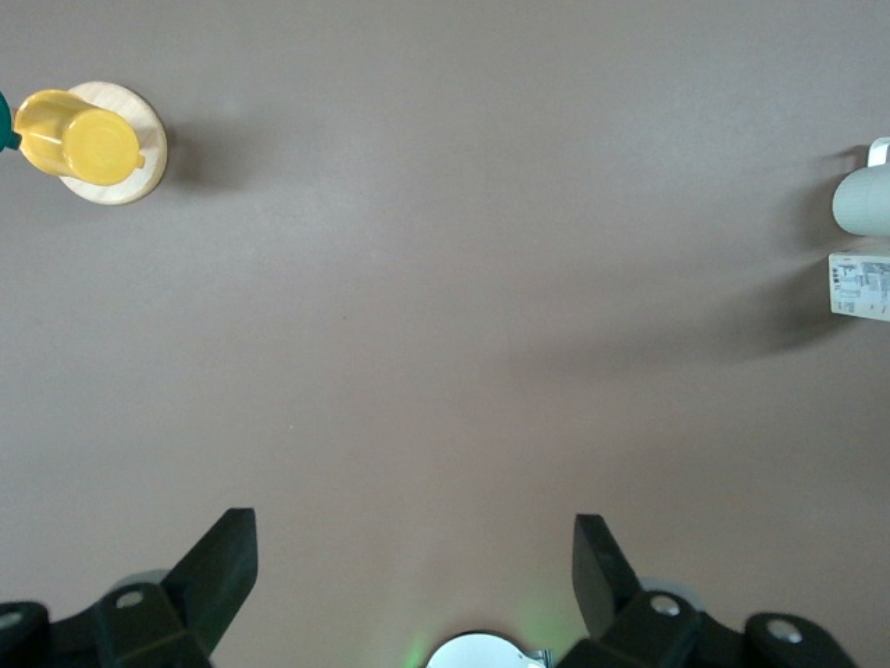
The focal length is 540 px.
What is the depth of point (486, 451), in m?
0.68
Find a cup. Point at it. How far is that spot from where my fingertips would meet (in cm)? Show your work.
Where the fingertips would meet: at (415, 543), depth ≈ 16.4 cm
Cup: at (73, 138), depth ≈ 44.7 cm
Ahead = object depth - fingertip depth = 44.7 - 16.4 = 28.3 cm
Right of the fingertips ≈ -30.5 cm
Down from the fingertips ≈ -23.1 cm
Total distance = √(ahead² + right² + down²) = √(28.3² + (-30.5)² + (-23.1)²) = 47.6 cm
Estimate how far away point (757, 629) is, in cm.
9.7
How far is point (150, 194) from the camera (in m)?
0.61
